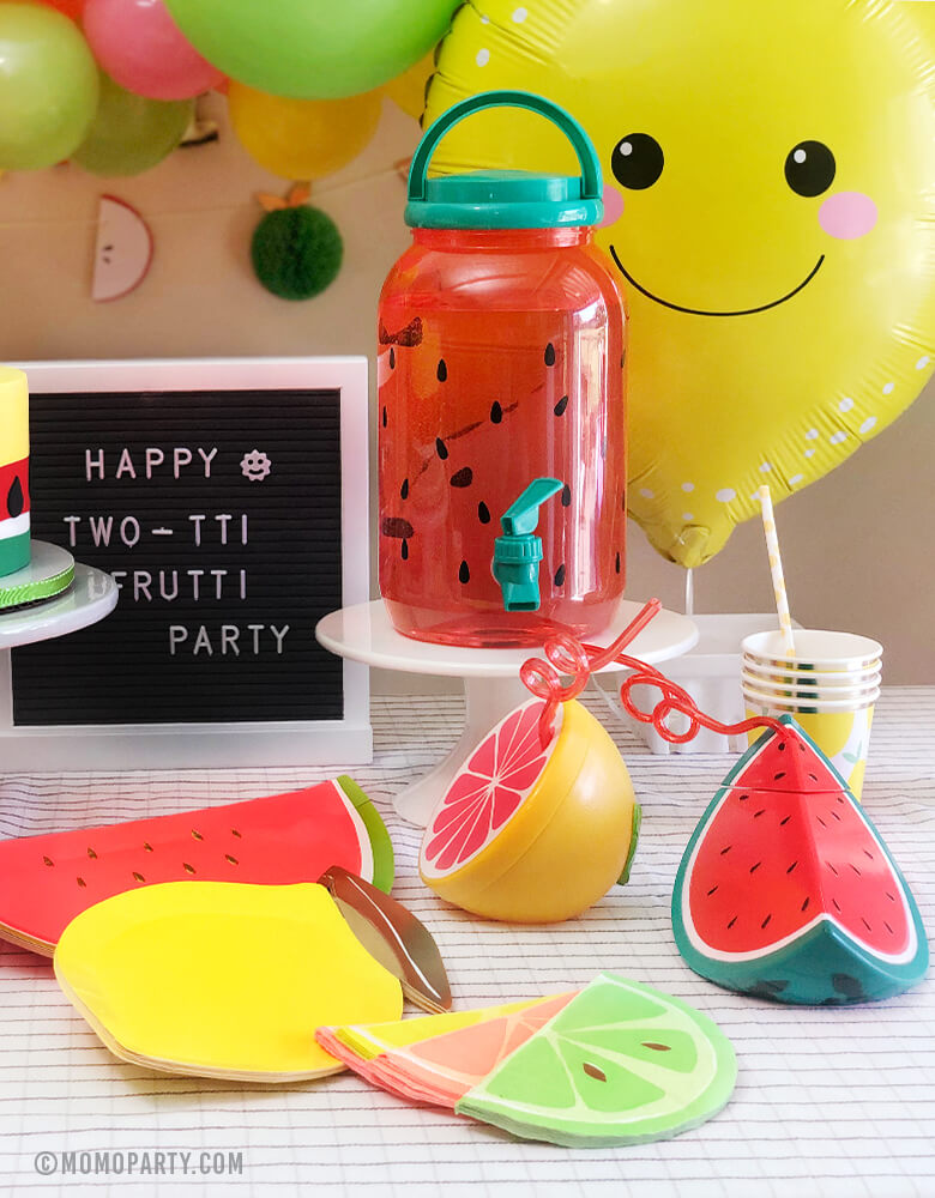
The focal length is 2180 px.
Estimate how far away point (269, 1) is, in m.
1.18
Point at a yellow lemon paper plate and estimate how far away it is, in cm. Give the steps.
Location: (222, 978)
Edges: (54, 963), (402, 994)
Span in pixels = sqrt((402 - 54)**2 + (994 - 963)**2) = 349 px
True span ~ 16.3 cm
Distance from the camera = focal length * true span / span in pixels = 2180 * 16.3 / 349 = 101.8 cm
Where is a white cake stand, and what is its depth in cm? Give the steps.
Location: (477, 675)
Edges: (330, 649), (693, 646)
Span in pixels = sqrt((693 - 330)**2 + (649 - 646)**2) = 363 px
True span ~ 20.7 cm
Distance from the camera = focal length * true span / span in pixels = 2180 * 20.7 / 363 = 124.3 cm
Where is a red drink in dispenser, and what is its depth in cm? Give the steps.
Location: (502, 399)
Edges: (498, 643), (507, 92)
Span in pixels = sqrt((507 - 498)**2 + (643 - 92)**2) = 551 px
True span ~ 29.9 cm
Distance from the camera = focal length * true span / span in pixels = 2180 * 29.9 / 551 = 118.3 cm
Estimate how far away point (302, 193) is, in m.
1.42
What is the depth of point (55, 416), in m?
1.31
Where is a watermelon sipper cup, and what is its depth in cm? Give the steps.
Location: (795, 885)
Edges: (735, 766), (852, 1003)
Span in pixels = sqrt((852 - 735)**2 + (1003 - 766)**2) = 264 px
True span ~ 12.8 cm
Distance from the camera = focal length * true span / span in pixels = 2180 * 12.8 / 264 = 105.7 cm
